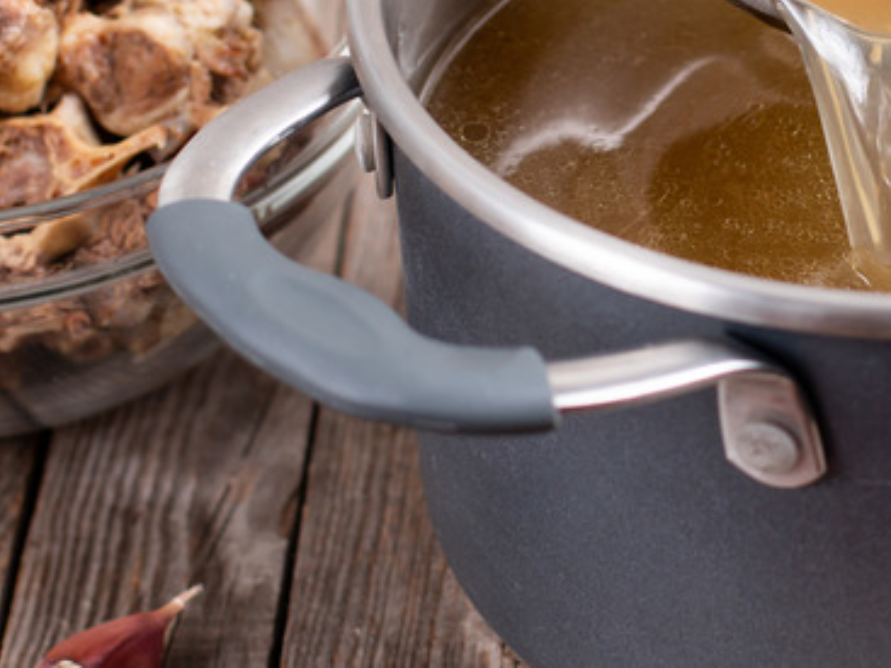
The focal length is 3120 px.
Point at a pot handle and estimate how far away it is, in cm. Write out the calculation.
Position in the image: (401, 358)
Opposite edges: (154, 212), (819, 474)
Size in the image = √((819 - 154)² + (474 - 212)²) = 715 px
Real size ≈ 12.5 cm
Distance = focal length · real size / size in the image = 3120 · 12.5 / 715 = 54.5 cm
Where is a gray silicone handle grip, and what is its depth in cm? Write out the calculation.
Position in the image: (338, 331)
Opposite edges: (149, 234), (547, 428)
Size in the image = √((547 - 149)² + (428 - 234)²) = 443 px
Real size ≈ 7.7 cm
Distance = focal length · real size / size in the image = 3120 · 7.7 / 443 = 54.2 cm
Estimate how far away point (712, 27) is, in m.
0.714
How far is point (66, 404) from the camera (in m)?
0.725
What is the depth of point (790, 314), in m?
0.541
